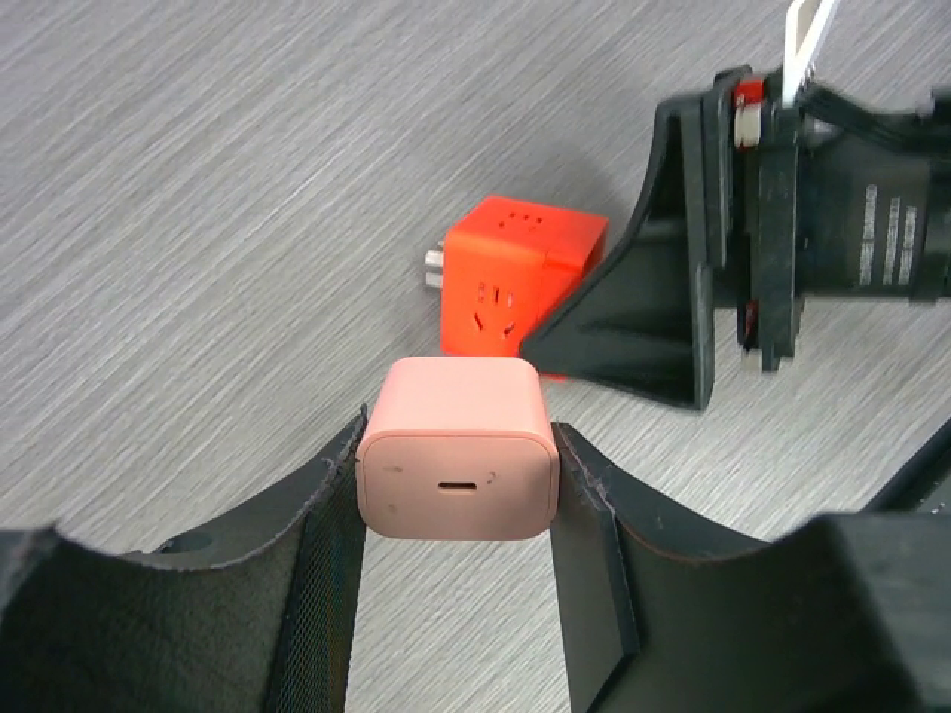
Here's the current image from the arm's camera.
Measure the width of the pink plug located at (458,468) from the image. (in millimetres) Use a full sentence. Answer: A gripper closing on the pink plug located at (458,468) needs an opening of about 40 mm.
I'm trying to figure out if the pink plug located at (458,468) or the socket located at (520,277) is closer to the camera. Which? Use a full sentence. Answer: Measured from the camera, the closer of the pink plug located at (458,468) and the socket located at (520,277) is the pink plug.
